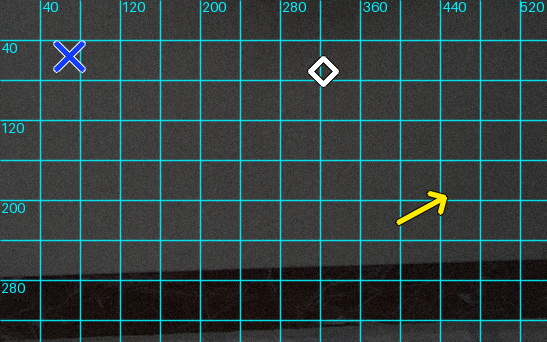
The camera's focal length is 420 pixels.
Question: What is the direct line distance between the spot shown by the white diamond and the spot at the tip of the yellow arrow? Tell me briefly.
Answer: Roughly 6.7 cm in a straight line.

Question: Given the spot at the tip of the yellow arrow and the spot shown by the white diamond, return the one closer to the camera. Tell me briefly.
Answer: The spot shown by the white diamond is nearer.

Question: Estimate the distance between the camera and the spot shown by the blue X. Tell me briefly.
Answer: Around 13.9 cm.

